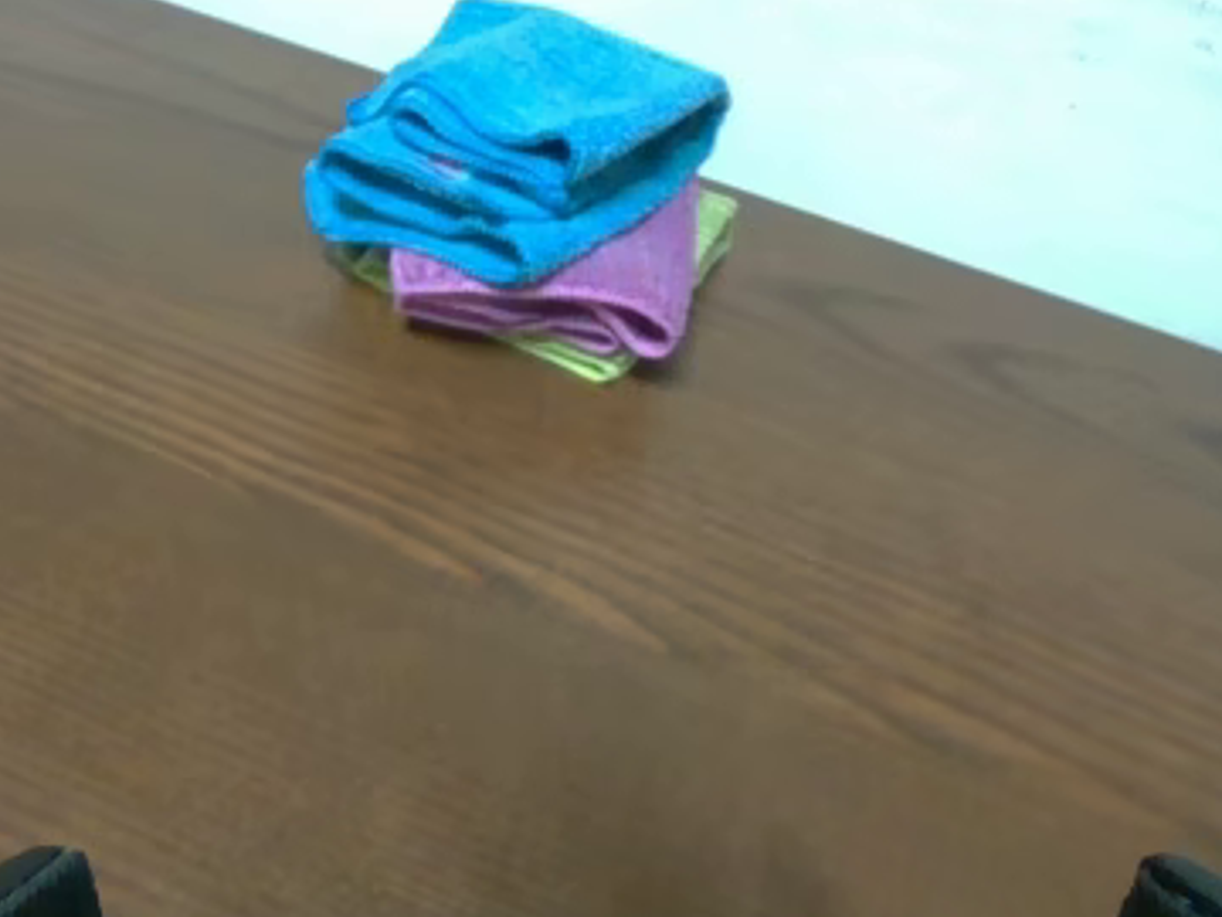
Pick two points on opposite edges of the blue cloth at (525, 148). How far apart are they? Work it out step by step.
Real size: about 12.9 cm
Opposite edges: (358, 102), (678, 190)
Size in pixels = sqrt((678 - 358)^2 + (190 - 102)^2) = 332 px
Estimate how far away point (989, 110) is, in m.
0.572
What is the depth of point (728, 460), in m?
0.407
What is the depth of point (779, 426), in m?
0.432
